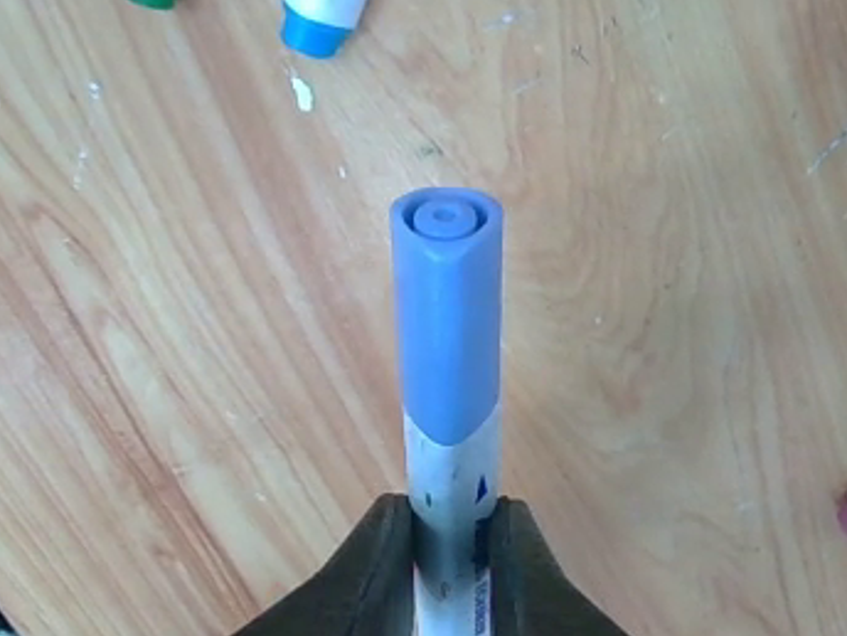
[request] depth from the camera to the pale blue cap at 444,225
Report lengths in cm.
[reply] 10.0 cm
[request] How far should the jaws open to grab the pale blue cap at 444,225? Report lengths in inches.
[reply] 0.5 in
